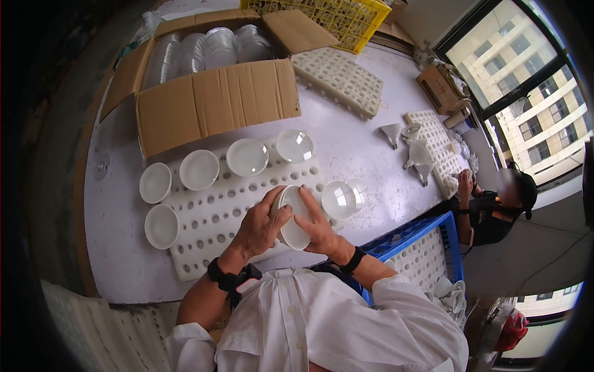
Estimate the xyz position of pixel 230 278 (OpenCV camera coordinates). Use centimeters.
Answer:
(-12.6, 15.1, 26.5)

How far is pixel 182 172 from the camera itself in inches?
17.42

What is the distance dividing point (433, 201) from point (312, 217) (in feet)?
2.680

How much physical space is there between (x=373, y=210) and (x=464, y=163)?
104.8 cm

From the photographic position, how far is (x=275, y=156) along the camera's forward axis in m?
0.624

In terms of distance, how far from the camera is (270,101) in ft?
1.649

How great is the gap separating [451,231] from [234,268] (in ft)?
3.154

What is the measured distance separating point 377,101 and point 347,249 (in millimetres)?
764

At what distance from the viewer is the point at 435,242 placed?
2.467 ft

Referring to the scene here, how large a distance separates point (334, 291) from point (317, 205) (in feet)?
0.590

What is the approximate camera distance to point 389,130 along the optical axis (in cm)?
83.8

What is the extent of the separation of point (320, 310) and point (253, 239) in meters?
0.156

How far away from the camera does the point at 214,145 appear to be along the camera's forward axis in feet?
1.954

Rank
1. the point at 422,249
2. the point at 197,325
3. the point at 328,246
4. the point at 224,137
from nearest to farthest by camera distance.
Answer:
the point at 197,325
the point at 328,246
the point at 224,137
the point at 422,249

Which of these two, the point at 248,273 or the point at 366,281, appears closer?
the point at 248,273

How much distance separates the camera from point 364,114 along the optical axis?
0.826 meters

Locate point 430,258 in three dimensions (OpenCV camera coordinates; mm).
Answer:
(570, 338, 707)

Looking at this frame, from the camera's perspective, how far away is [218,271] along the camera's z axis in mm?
253

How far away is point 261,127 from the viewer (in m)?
0.664

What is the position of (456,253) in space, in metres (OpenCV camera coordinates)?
(0.765, 0.345, 0.707)

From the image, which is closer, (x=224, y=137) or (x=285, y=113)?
(x=285, y=113)

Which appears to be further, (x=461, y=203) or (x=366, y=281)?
(x=461, y=203)

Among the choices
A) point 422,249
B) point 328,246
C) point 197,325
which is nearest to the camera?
point 197,325
